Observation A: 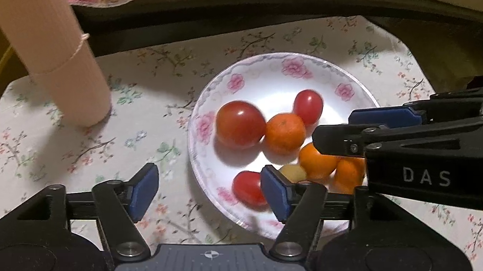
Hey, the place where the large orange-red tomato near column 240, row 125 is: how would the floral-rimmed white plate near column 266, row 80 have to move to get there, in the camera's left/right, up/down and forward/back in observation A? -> 3.3 cm to the left / 4.2 cm down / 5.7 cm back.
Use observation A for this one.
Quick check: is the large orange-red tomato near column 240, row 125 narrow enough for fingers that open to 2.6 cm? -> No.
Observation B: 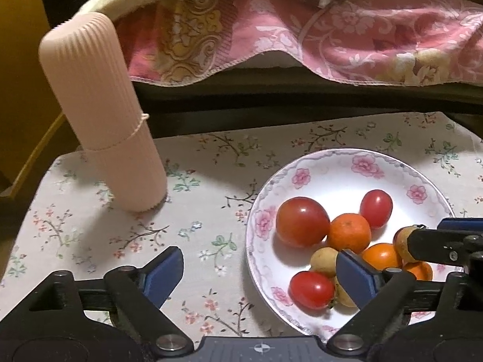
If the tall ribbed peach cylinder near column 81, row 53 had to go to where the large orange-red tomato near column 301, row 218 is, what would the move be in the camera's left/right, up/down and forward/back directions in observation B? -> 14.4 cm to the right / 10.8 cm down / 7.0 cm forward.
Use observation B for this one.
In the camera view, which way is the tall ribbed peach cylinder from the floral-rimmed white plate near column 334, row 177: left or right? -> Left.
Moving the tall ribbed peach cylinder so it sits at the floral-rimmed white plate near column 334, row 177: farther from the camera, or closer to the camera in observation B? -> Farther.
